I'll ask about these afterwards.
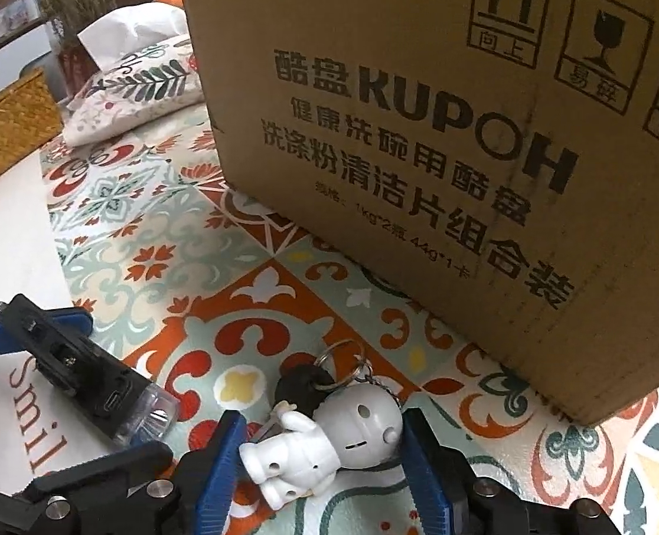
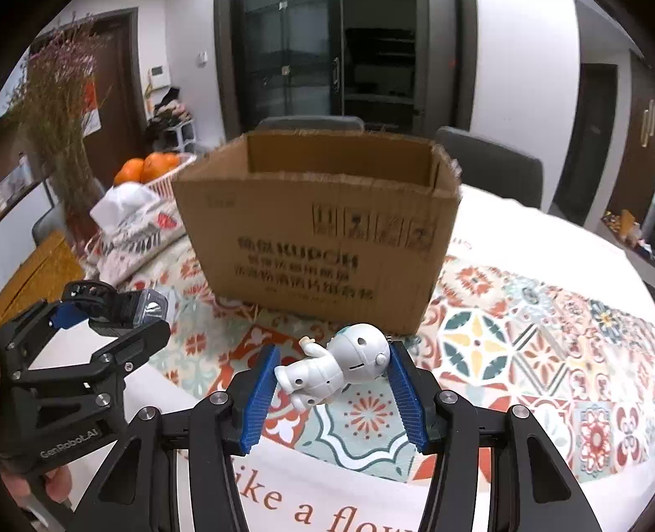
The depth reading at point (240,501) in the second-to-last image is 10 centimeters.
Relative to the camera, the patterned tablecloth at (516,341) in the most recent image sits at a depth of 22 centimeters.
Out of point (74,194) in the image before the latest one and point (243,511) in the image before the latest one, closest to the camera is point (243,511) in the image before the latest one.
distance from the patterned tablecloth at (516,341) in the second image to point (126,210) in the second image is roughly 57 centimeters
